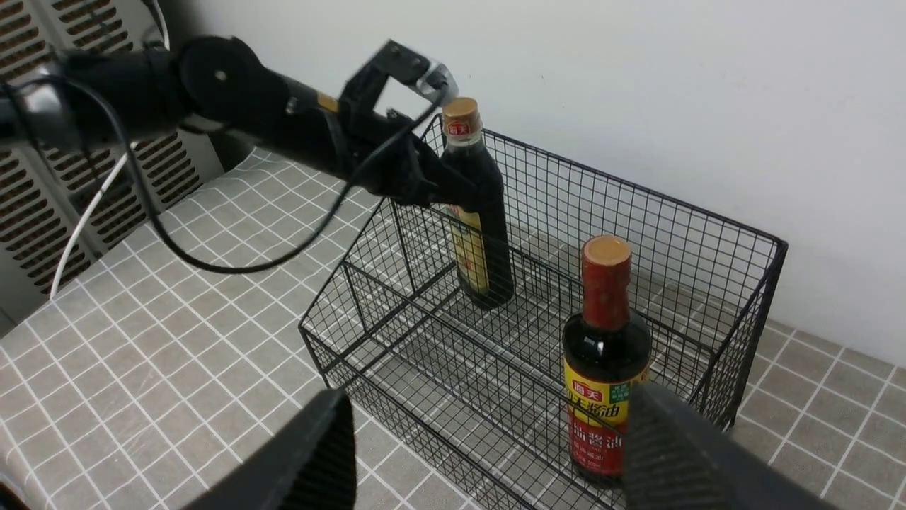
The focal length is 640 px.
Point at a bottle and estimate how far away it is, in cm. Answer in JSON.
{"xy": [605, 331], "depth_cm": 45.3}
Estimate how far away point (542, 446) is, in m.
0.655
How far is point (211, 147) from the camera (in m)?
1.191
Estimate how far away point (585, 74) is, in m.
0.696
